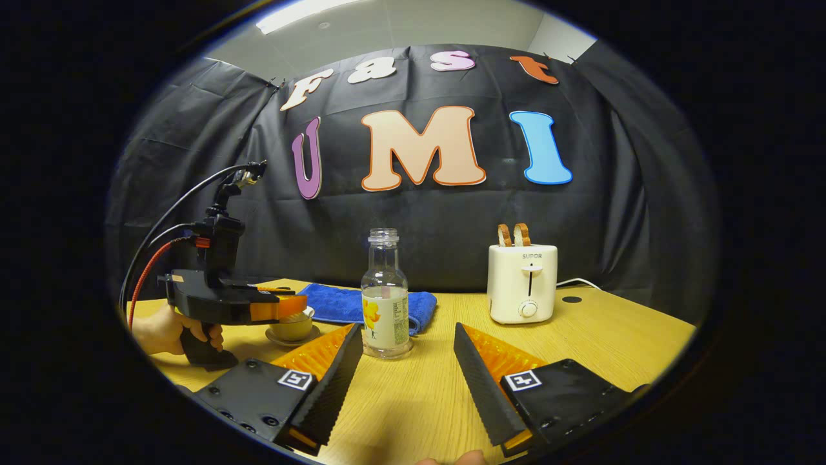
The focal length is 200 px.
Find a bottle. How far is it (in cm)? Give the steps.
Pixel: (385, 297)
Opposite edges: (362, 295), (408, 292)
Apparent size = √((408 - 362)² + (295 - 292)²) = 46 px
True size ≈ 5.9 cm
Distance from the camera = focal length · true size / apparent size = 200 · 5.9 / 46 = 25.7 cm
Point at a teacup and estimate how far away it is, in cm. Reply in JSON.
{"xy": [292, 327], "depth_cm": 23.6}
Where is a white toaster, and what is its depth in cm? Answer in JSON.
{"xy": [523, 284], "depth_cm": 31.6}
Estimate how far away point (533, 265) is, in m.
0.31
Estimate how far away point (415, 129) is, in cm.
54.9
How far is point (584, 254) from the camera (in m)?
0.47
